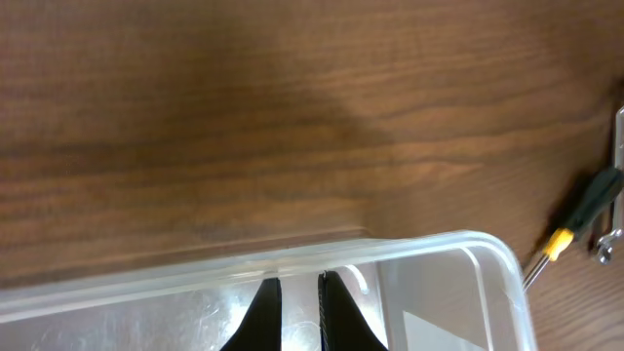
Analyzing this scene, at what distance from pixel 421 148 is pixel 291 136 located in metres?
0.096

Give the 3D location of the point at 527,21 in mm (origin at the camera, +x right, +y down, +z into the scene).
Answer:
(183, -132, 269)

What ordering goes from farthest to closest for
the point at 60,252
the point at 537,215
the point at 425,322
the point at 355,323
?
the point at 537,215 → the point at 425,322 → the point at 60,252 → the point at 355,323

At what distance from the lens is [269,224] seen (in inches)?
7.60

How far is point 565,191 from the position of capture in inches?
10.37

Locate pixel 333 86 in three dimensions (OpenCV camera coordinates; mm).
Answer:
(13, -60, 213)

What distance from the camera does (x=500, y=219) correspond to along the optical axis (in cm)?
24.2

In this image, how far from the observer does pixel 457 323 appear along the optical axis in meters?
0.209

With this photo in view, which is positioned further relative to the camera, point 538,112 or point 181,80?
point 538,112

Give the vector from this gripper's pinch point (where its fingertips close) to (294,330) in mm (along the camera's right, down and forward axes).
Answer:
(-11, 59, 95)

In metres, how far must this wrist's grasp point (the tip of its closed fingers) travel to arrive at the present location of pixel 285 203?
0.104

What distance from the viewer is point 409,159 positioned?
22.4 centimetres

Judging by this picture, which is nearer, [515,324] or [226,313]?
[226,313]

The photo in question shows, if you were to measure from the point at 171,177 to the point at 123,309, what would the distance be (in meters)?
0.074

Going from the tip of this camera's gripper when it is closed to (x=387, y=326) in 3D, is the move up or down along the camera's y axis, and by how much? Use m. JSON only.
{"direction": "down", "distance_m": 0.062}

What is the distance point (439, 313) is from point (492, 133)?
14.3 cm

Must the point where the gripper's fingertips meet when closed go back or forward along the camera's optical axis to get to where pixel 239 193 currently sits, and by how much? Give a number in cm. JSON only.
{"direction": "forward", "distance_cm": 9.5}

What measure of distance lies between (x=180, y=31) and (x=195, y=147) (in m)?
0.071

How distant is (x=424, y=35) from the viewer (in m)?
0.237

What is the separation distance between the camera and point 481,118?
0.246m

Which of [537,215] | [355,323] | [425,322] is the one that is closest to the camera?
[355,323]

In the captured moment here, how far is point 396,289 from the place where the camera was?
19.9 cm

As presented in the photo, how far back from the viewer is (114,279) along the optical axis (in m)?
0.168

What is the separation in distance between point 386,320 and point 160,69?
8.11 inches

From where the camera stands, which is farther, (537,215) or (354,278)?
(537,215)

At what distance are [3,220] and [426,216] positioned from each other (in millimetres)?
244

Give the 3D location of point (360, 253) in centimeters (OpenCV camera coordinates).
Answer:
(2.8, 4.7, 19.2)
